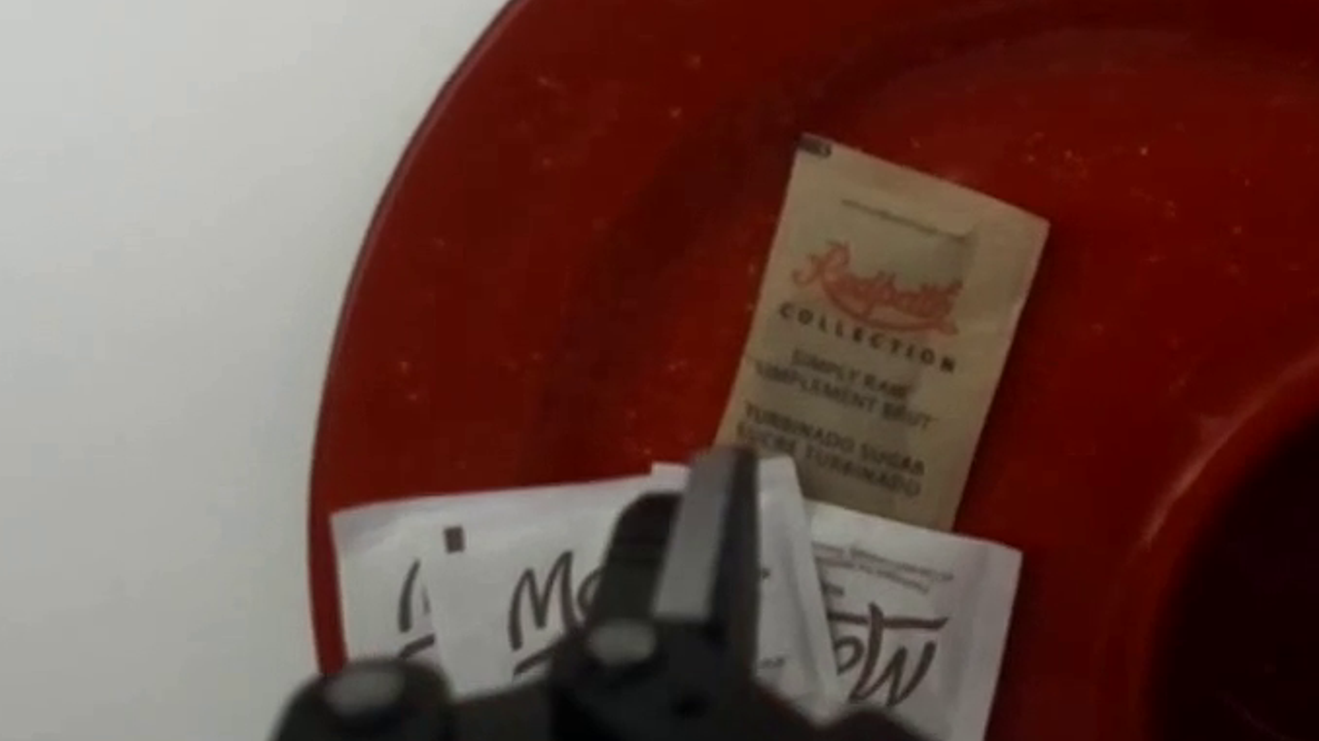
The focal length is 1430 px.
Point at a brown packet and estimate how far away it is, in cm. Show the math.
Position in the image: (901, 255)
Endpoints: (820, 501), (927, 176)
Size in pixels = √((927 - 820)² + (501 - 176)²) = 342 px
Physical size ≈ 5.8 cm
Distance from the camera = focal length · physical size / size in pixels = 1430 · 5.8 / 342 = 24.3 cm
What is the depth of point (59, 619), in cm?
27.8
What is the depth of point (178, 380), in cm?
26.5
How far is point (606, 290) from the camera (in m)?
0.240
